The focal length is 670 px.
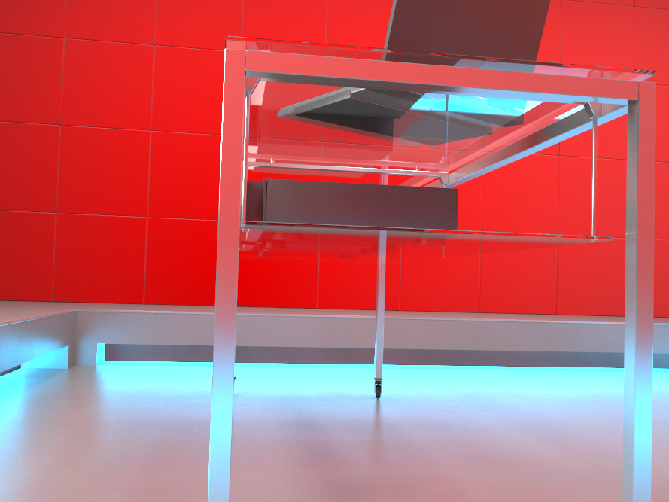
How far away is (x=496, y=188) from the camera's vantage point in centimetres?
414

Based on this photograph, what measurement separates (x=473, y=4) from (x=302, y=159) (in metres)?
0.60

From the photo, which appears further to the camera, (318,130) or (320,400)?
(320,400)

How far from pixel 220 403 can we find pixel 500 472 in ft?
3.00

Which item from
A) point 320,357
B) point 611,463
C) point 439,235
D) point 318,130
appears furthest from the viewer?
point 320,357

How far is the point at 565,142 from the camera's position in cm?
423

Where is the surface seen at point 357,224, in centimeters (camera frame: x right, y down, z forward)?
(4, -4, 112)

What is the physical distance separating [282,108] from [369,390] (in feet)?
5.41

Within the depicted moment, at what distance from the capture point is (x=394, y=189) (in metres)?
1.13

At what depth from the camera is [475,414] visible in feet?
6.99

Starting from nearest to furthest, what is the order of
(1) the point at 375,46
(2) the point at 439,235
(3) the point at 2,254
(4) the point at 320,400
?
(2) the point at 439,235 < (4) the point at 320,400 < (3) the point at 2,254 < (1) the point at 375,46

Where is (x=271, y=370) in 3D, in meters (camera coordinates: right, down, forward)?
(-0.29, 0.54, 3.01)

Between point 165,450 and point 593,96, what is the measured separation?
1.21 m

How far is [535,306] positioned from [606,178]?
946mm

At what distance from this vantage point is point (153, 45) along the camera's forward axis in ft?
12.7

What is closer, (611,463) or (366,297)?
(611,463)

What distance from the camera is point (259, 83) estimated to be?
3.14 feet

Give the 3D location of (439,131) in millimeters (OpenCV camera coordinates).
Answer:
(190, -217, 1214)

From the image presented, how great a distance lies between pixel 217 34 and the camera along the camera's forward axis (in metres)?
3.93

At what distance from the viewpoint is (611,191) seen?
4.26 m

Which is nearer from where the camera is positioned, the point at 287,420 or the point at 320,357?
the point at 287,420

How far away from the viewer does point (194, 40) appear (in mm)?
3906

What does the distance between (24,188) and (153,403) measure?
213 cm
